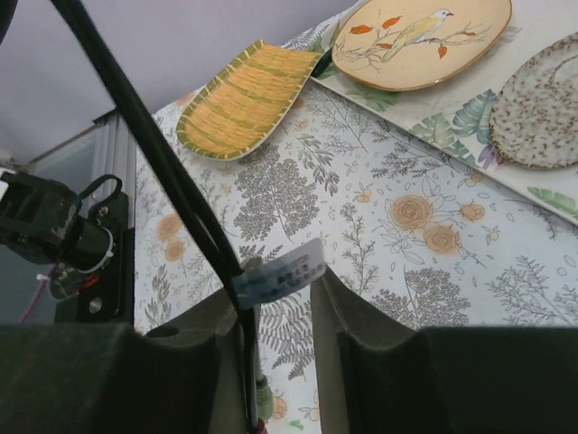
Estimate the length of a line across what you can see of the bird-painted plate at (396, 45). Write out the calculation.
True size ~ 19.0 cm
Edges: (333, 45), (490, 45)
Apparent size = 490 - 333 = 157 px
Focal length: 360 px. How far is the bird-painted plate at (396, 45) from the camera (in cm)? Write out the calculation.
Depth = focal length * true size / apparent size = 360 * 19.0 / 157 = 43.6 cm
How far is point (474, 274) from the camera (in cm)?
30.3
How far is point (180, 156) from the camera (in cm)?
52.9
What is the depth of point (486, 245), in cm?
31.1
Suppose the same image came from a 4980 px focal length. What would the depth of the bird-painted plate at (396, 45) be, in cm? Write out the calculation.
Depth = focal length * true size / apparent size = 4980 * 19.0 / 157 = 602.7 cm
